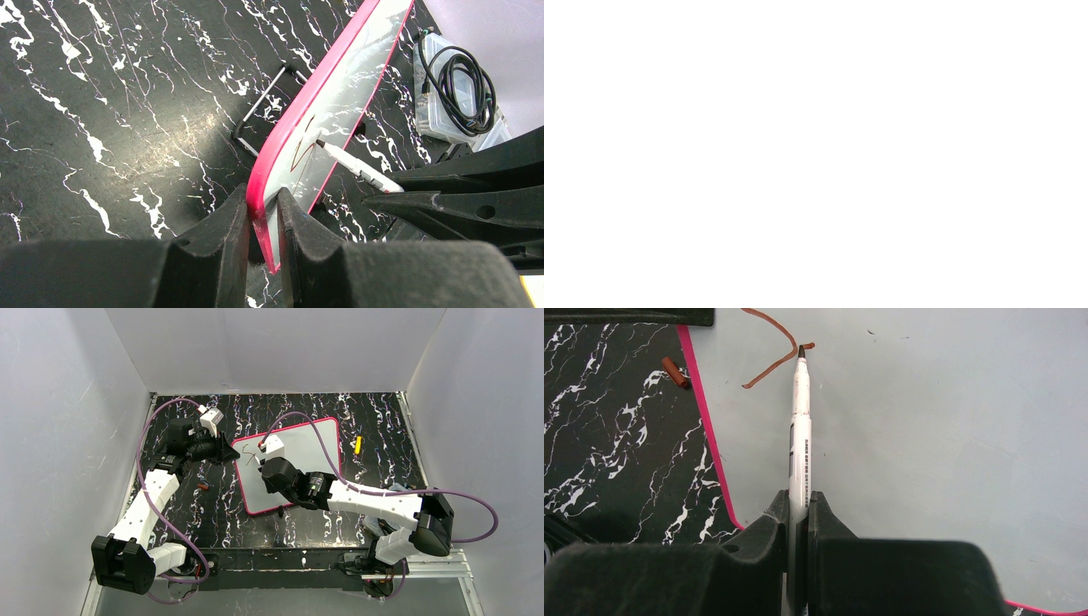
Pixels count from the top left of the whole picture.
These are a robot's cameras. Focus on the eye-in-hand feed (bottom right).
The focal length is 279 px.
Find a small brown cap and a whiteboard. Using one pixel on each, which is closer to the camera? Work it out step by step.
Small brown cap: at (674, 372), depth ≈ 34.5 cm
Whiteboard: at (929, 436), depth ≈ 16.2 cm
Depths: 16.2 < 34.5
Answer: whiteboard
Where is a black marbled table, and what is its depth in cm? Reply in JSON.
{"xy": [608, 436], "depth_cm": 34.9}
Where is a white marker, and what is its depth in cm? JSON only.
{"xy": [801, 436], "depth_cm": 12.7}
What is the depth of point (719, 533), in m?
0.324
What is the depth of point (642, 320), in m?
0.124
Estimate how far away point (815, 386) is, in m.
0.152
